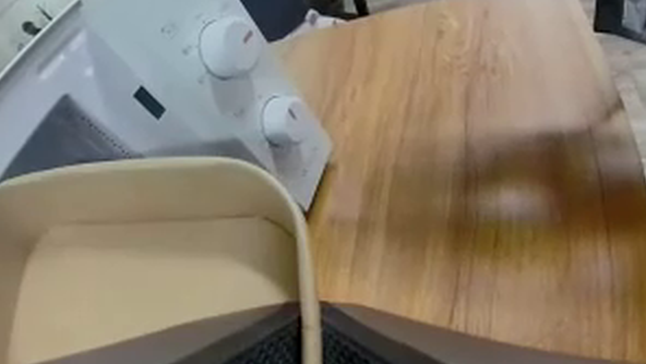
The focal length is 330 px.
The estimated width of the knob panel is 0.041 m.
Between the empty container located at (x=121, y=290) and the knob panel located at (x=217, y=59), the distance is 0.142 m.
